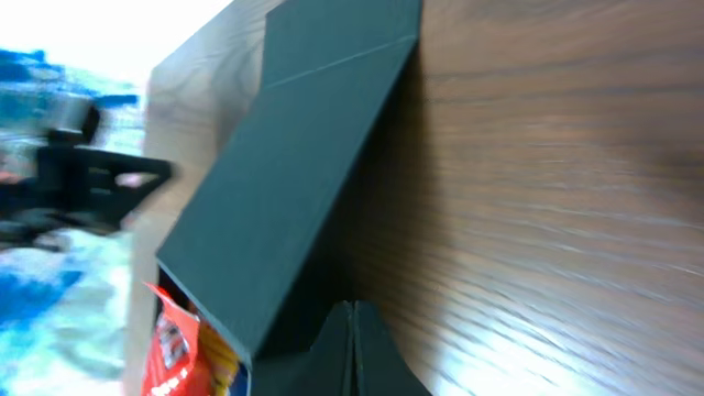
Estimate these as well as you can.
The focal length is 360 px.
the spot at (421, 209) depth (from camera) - 7.3 in
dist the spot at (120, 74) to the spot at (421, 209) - 44.7 in
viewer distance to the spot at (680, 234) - 4.2 in
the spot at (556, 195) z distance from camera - 5.3 in
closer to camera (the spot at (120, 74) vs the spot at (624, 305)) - the spot at (624, 305)
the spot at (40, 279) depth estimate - 39.2 in
